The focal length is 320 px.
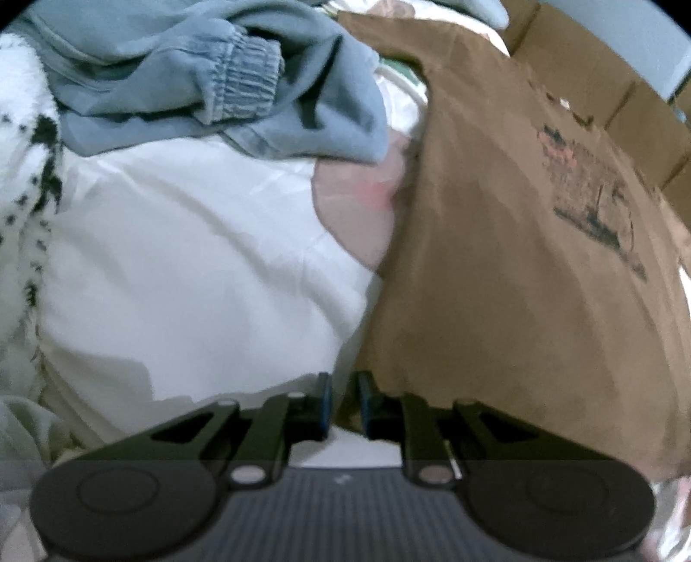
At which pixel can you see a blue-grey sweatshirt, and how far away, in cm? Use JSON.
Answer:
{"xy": [216, 78], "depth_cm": 16.0}

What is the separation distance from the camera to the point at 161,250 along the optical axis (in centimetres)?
16.1

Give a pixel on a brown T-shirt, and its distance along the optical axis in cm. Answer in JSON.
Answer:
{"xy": [497, 260], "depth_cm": 20.1}

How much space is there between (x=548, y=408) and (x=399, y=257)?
0.141m

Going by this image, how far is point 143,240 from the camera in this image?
161mm

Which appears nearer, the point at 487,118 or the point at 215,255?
the point at 215,255

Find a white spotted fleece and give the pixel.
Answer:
(26,195)

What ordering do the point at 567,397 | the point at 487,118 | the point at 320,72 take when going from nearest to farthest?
the point at 567,397
the point at 320,72
the point at 487,118

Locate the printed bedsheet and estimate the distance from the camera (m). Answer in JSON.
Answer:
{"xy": [194, 260], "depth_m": 0.163}

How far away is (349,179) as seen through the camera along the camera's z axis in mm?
209

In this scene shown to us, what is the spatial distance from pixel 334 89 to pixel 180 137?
123 millimetres

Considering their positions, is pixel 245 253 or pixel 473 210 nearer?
pixel 245 253

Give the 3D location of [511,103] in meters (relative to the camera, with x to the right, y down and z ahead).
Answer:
(0.229, -0.261, 0.318)

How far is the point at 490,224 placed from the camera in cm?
21.4

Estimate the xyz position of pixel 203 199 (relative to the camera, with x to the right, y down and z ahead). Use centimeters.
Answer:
(-8.5, -6.3, 17.9)

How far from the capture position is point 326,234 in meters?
0.186

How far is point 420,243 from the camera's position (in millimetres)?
194

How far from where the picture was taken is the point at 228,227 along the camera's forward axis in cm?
17.4

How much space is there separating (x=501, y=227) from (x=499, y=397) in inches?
4.98

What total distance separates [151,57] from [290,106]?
121 millimetres

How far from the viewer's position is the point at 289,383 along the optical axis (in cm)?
14.9
